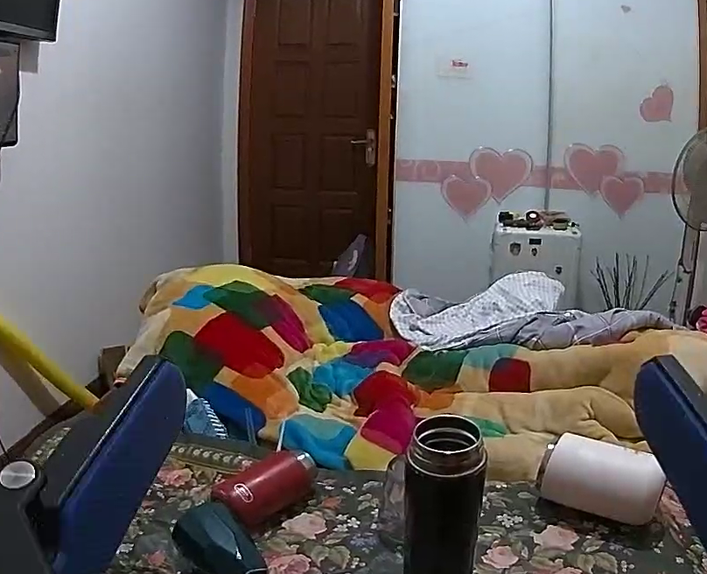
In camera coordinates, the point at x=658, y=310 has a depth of 2.26 m.
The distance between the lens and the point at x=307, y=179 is 3.05 m.
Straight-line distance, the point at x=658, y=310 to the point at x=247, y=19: 2.76 m.
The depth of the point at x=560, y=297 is 1.37 m.
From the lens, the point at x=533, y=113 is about 2.22 m away.
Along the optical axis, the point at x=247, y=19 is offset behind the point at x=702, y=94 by 0.82 m.
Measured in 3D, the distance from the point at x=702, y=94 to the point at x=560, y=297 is 1.58 m.
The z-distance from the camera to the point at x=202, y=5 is 2.51 m.
